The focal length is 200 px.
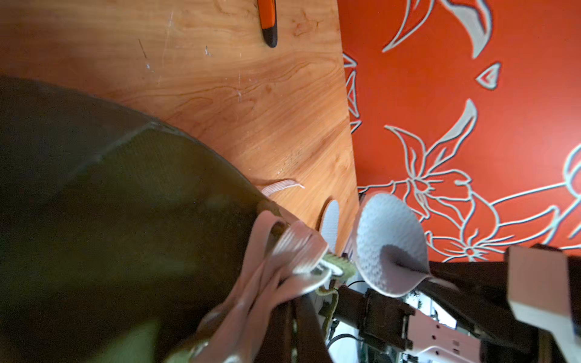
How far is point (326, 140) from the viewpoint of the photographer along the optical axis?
1.251 ft

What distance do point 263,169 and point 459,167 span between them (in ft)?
1.604

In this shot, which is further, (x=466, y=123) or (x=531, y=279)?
(x=466, y=123)

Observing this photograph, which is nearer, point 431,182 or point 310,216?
point 310,216

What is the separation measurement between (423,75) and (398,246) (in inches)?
15.24

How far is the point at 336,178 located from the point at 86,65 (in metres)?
0.383

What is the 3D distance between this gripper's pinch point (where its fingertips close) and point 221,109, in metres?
0.158

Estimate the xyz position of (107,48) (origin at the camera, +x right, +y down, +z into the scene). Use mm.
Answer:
(-111, -71, 121)

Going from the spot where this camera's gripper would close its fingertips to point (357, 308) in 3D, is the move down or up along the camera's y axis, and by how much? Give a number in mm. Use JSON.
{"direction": "down", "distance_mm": 206}

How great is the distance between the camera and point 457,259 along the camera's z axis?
23.14 inches

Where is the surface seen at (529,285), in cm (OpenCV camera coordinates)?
(14.9, 6.5, 12.9)

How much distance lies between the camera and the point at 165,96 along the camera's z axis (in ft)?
0.490

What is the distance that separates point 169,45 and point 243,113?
0.079 meters

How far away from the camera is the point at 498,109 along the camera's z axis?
0.399m

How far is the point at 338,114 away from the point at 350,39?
0.191m

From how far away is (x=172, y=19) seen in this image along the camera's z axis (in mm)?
149

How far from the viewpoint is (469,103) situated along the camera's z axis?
41.7cm

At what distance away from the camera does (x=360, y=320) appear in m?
0.407

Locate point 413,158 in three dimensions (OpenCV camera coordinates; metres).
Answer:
(0.307, -0.042, 0.523)

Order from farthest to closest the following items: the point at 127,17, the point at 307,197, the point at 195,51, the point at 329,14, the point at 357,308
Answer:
the point at 357,308
the point at 329,14
the point at 307,197
the point at 195,51
the point at 127,17

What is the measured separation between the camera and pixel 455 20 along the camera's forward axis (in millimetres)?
374

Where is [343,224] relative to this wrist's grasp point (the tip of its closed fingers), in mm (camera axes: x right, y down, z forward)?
(117, 57, 389)

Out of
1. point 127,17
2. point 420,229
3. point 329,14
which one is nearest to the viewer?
point 127,17

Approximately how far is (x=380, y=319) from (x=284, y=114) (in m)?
0.391

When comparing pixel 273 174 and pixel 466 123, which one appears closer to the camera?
pixel 273 174

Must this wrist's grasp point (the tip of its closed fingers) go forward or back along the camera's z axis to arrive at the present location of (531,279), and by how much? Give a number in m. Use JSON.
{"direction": "forward", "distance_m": 0.035}

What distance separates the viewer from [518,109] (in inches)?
15.17
